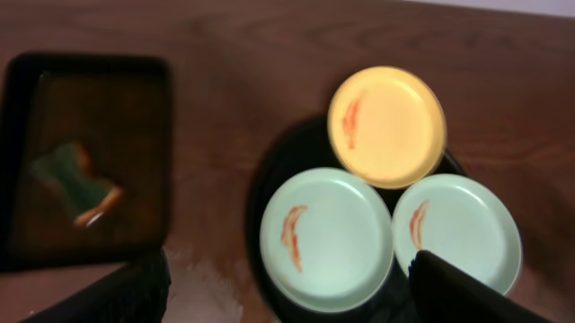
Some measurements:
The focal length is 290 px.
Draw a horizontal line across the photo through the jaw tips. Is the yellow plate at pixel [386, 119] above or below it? above
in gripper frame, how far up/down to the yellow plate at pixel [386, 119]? down: 69 mm
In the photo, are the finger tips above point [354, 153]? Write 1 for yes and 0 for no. 0
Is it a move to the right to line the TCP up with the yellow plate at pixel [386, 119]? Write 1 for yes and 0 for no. 1
